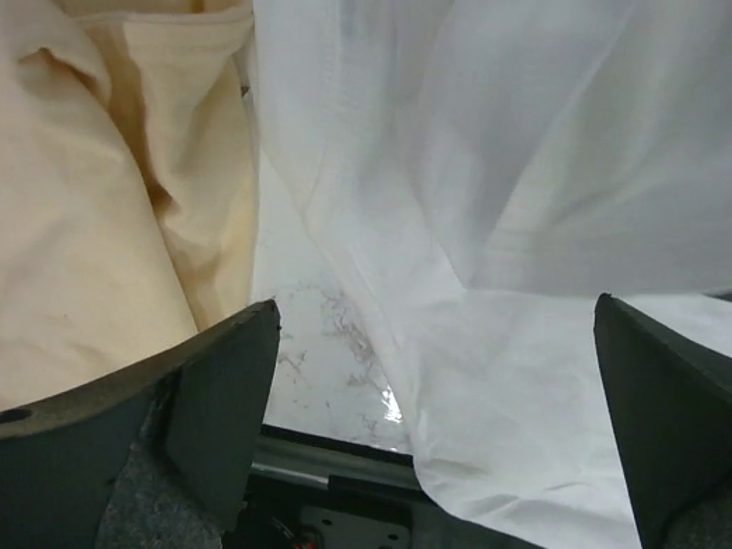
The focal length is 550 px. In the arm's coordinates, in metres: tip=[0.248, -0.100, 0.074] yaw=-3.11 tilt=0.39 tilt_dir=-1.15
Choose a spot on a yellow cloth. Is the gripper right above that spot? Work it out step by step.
Yellow cloth: pixel (119, 195)
Where the gripper would land: (462, 213)
Error right in the picture ≈ -0.100 m
Error up in the picture ≈ 0.022 m
Picture right, in the arm's axes = (cos(yaw), sin(yaw)) = (cos(-3.11), sin(-3.11)) = (-1.000, -0.032)
Picture up, in the arm's axes = (-sin(yaw), cos(yaw)) = (0.032, -1.000)
Move = error right × picture right + error up × picture up = -0.100 × (-1.000, -0.032) + 0.022 × (0.032, -1.000) = (0.101, -0.019) m
Goal = tip + move = (0.248, -0.100) + (0.101, -0.019) = (0.349, -0.119) m
Distance to move = √(0.101² + (-0.019)²) = 0.103 m
Lined up (within 0.02 m)? 0.103 ≥ 0.02, so no
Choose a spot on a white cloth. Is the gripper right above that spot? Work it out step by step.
White cloth: pixel (580, 102)
Where the gripper would land: (462, 213)
Error right in the picture ≈ 0.037 m
Error up in the picture ≈ 0.043 m
Picture right, in the arm's axes = (cos(yaw), sin(yaw)) = (cos(-3.11), sin(-3.11)) = (-1.000, -0.032)
Picture up, in the arm's axes = (-sin(yaw), cos(yaw)) = (0.032, -1.000)
Move = error right × picture right + error up × picture up = 0.037 × (-1.000, -0.032) + 0.043 × (0.032, -1.000) = (-0.036, -0.044) m
Goal = tip + move = (0.248, -0.100) + (-0.036, -0.044) = (0.212, -0.144) m
Distance to move = √((-0.036)² + (-0.044)²) = 0.057 m
Lined up (within 0.02 m)? 0.057 ≥ 0.02, so no
